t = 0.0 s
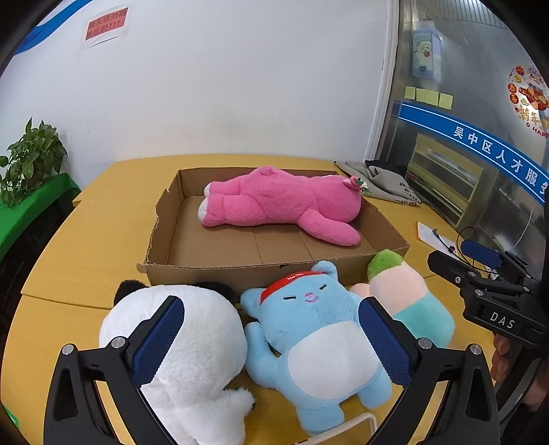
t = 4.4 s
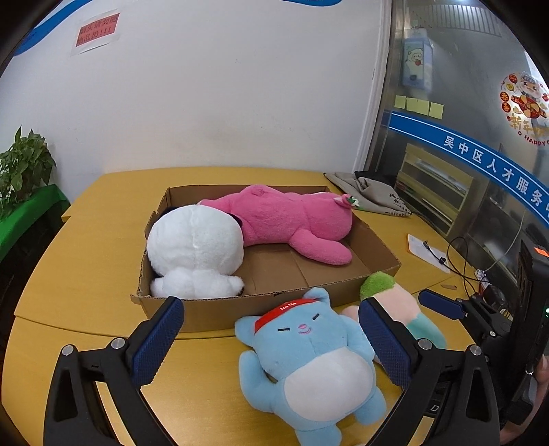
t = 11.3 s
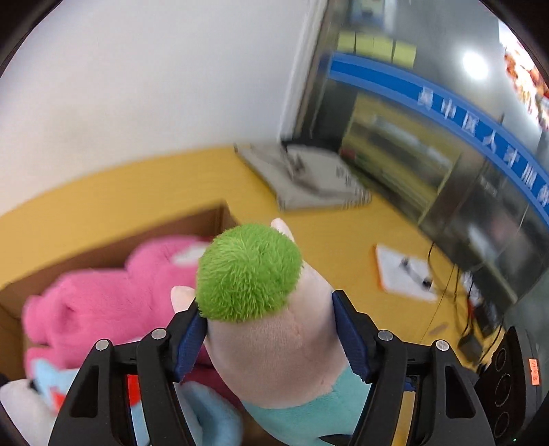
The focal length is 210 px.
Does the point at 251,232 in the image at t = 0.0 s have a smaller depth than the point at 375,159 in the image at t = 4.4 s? yes
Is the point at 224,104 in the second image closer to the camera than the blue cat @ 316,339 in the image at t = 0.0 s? no
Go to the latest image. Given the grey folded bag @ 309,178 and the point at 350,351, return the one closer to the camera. the point at 350,351
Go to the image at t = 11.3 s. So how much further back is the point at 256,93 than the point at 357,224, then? about 14.0cm
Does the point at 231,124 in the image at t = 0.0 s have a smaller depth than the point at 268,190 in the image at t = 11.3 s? no
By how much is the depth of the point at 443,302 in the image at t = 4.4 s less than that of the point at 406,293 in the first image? 7.8cm
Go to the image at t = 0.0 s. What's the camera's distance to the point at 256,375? about 19.5cm
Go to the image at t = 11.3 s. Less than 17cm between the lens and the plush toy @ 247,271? yes
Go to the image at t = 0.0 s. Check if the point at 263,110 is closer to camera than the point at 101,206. no
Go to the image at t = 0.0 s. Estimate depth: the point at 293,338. about 19.4cm
